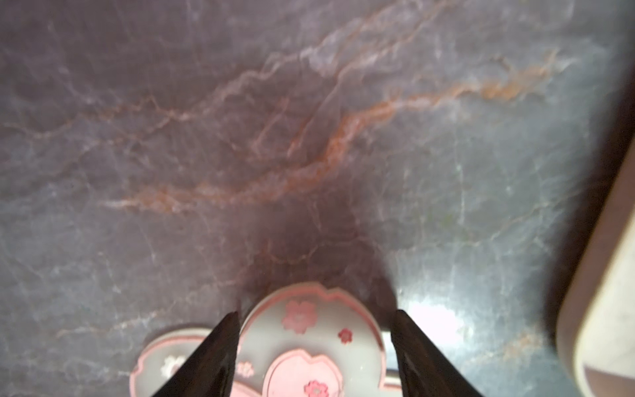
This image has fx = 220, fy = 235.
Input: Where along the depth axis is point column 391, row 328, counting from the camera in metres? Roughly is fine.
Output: about 0.10 meters
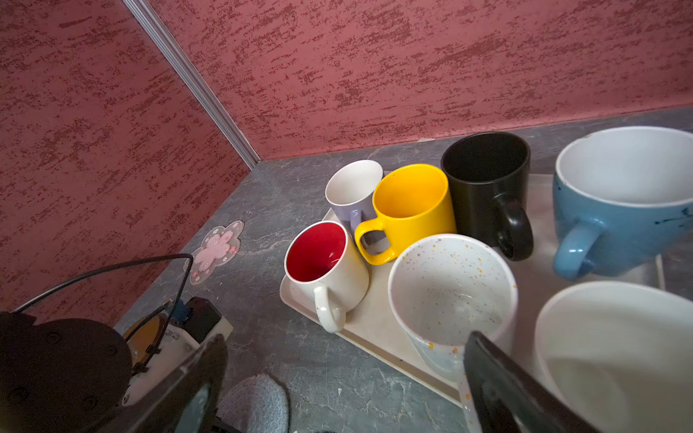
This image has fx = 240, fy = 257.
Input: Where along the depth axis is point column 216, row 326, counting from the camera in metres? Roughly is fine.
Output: about 0.24 meters
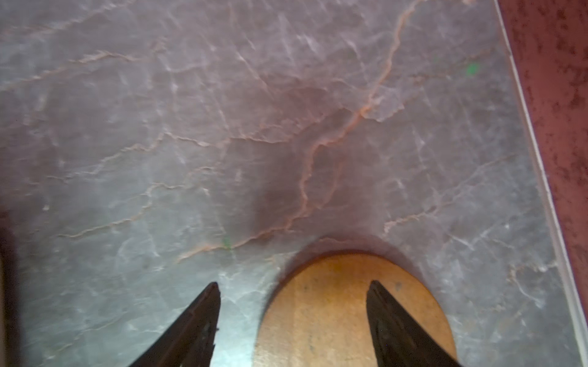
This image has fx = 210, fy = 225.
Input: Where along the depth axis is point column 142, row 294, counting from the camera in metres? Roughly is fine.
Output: about 0.12 meters
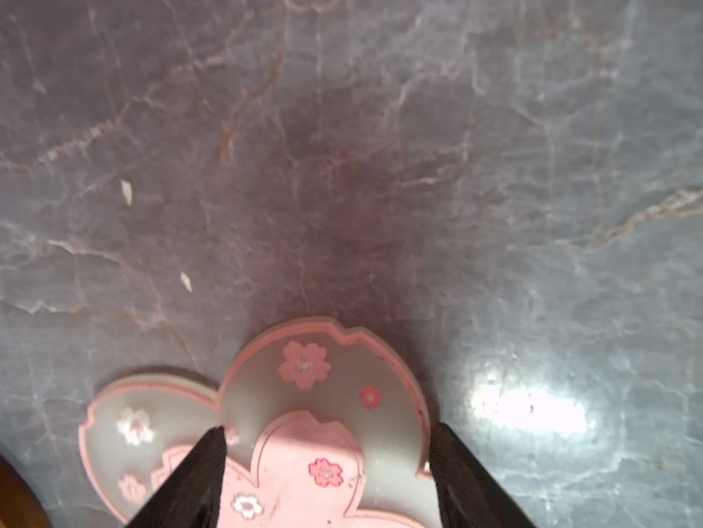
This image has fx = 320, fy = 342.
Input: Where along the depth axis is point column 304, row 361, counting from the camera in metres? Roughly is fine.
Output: about 0.09 meters
